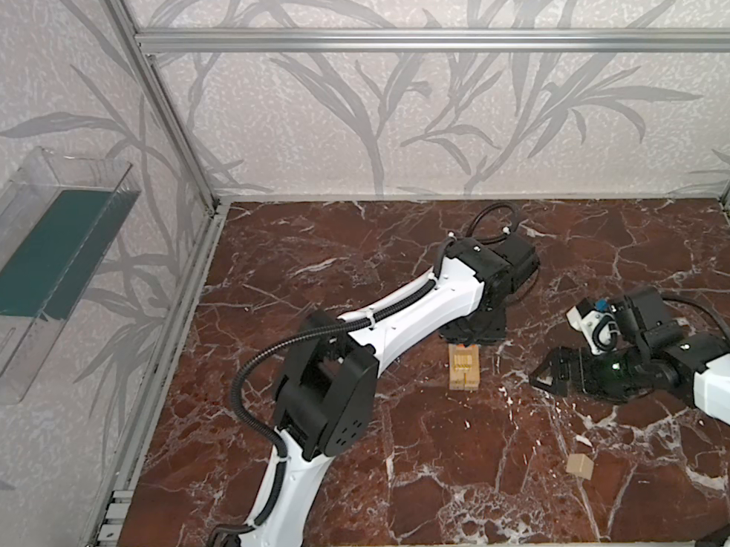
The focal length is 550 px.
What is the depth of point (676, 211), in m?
1.23
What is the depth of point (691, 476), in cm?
85.7
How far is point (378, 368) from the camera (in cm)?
52.5
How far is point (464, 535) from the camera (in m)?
0.80
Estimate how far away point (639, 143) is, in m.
1.19
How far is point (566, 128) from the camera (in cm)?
115.0
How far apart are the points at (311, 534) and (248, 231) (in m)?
0.64
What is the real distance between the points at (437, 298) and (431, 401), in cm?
38.5
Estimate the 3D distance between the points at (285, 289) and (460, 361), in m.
0.40
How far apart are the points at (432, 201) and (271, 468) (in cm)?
74.8
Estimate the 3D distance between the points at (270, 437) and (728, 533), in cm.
55.6
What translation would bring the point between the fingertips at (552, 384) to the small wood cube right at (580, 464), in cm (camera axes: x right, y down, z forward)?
4.4, 12.7, 0.7
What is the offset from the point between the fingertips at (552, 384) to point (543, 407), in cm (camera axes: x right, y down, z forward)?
0.1, 6.1, 8.4
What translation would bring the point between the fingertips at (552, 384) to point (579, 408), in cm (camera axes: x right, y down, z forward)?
6.2, 6.3, 8.4
